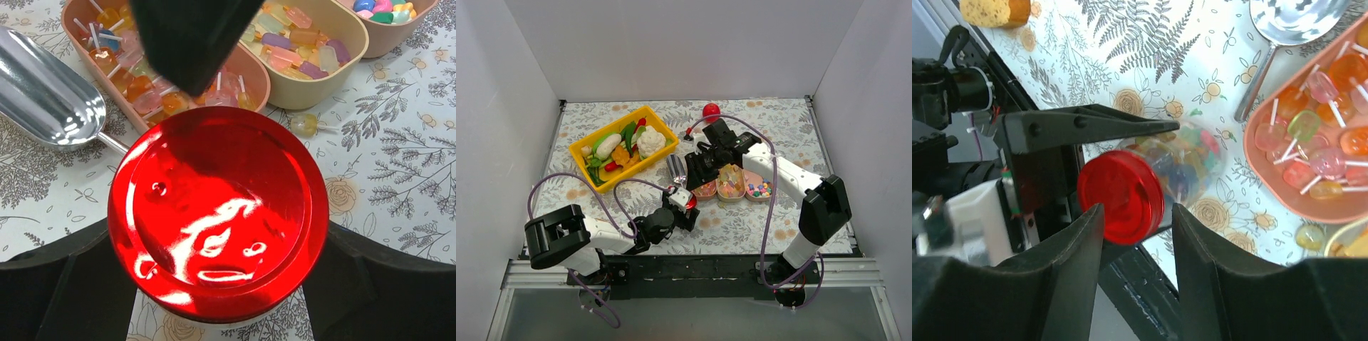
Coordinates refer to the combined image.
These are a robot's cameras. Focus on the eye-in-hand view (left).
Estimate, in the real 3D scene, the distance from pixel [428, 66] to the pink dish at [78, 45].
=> Around 32.4 centimeters.
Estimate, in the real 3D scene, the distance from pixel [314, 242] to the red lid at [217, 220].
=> Around 2.6 centimeters.
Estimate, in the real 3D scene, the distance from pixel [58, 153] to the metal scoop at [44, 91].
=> Around 4.9 centimeters.
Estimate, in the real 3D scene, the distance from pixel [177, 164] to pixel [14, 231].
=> Around 18.3 centimeters.
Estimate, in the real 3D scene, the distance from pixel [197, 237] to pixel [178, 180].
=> Around 1.8 centimeters.
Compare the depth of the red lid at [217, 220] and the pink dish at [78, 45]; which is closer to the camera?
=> That would be the red lid.
